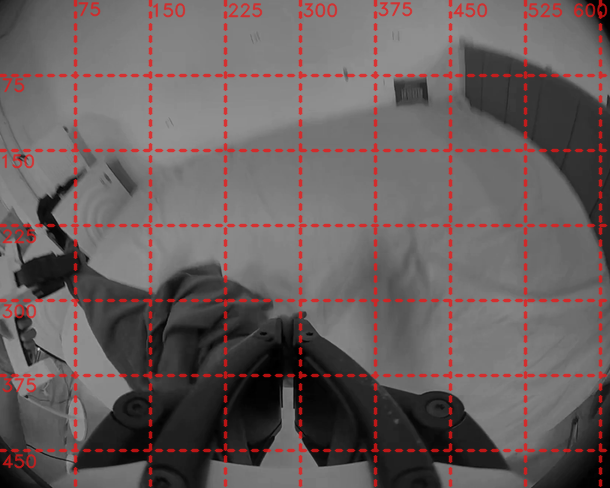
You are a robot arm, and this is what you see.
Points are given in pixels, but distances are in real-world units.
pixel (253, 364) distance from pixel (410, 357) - 280 millimeters
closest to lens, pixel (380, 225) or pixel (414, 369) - pixel (414, 369)
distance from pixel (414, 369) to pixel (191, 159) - 1269 millimeters
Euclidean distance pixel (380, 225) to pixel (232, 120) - 941 millimeters
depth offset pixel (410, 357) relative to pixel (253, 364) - 185 millimeters
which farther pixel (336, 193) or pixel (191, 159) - pixel (191, 159)
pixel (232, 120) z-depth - 914 millimeters
